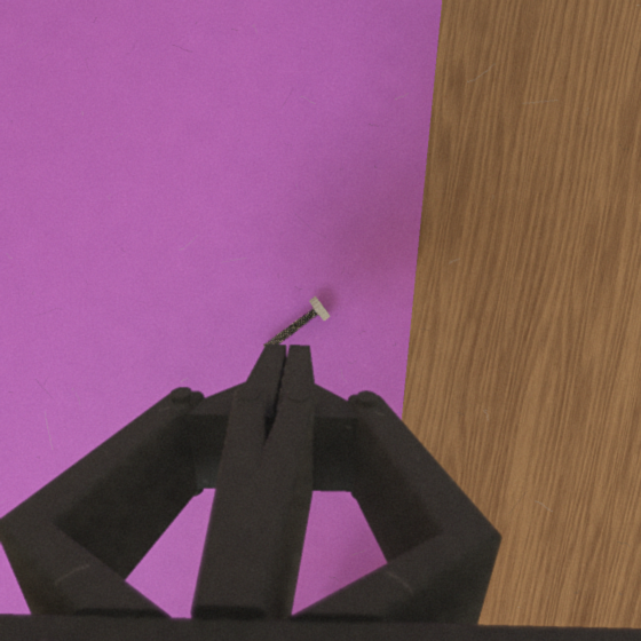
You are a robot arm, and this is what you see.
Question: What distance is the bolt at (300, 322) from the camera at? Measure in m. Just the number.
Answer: 0.175

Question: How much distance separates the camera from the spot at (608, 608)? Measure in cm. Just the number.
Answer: 18.9

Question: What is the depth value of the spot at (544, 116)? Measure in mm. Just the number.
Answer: 178

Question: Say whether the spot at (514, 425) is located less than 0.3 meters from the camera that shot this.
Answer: yes

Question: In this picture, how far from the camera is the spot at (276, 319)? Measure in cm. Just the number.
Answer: 18.3

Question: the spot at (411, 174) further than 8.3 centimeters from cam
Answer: yes

